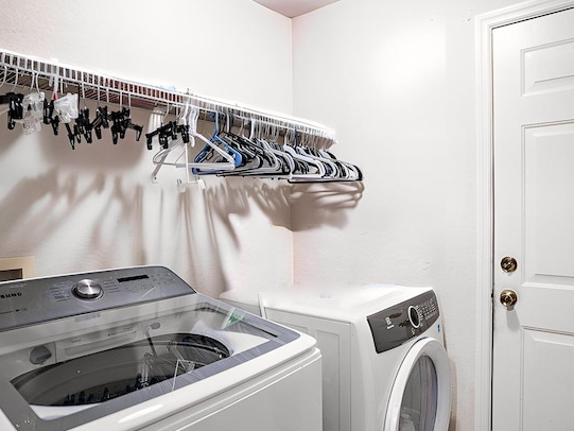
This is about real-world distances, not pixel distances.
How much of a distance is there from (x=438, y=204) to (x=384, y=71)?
76 cm

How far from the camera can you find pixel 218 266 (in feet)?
7.19

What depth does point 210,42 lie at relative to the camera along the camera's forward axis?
217cm

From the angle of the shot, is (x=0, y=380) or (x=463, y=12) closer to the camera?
(x=0, y=380)

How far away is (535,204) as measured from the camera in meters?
1.88

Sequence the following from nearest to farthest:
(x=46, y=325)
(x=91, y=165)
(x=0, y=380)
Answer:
(x=0, y=380), (x=46, y=325), (x=91, y=165)

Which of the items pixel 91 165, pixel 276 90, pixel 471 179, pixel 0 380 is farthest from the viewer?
pixel 276 90

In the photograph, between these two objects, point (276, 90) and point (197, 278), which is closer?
point (197, 278)

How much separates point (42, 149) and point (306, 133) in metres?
1.26

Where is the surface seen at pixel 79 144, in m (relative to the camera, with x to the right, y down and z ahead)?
(-0.81, -0.27, 1.65)

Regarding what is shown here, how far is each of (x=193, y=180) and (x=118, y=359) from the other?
2.77 ft

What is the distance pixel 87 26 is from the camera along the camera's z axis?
1.68m

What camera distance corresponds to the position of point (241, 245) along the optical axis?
2332 millimetres

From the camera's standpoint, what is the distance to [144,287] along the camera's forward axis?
58.4 inches

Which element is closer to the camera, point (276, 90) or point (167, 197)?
point (167, 197)

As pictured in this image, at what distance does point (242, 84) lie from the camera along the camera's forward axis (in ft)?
7.68

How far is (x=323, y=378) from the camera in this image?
5.22 ft

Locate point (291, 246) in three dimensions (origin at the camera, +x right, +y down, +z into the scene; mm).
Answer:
(25, 195, 2667)

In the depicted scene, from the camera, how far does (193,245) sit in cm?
207

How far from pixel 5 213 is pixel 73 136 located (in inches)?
14.6

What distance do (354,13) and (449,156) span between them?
3.20 feet

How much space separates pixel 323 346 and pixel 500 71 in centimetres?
144

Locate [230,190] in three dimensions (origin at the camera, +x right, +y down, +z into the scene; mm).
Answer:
(-299, -132, 2272)
